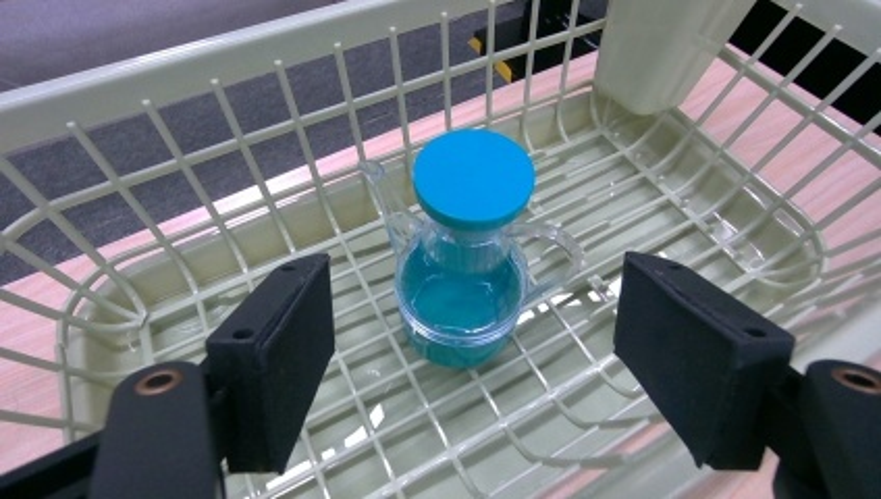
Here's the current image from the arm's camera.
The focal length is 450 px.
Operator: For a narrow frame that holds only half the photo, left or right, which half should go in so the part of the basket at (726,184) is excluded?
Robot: left
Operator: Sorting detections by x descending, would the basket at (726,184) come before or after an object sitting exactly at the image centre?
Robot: before
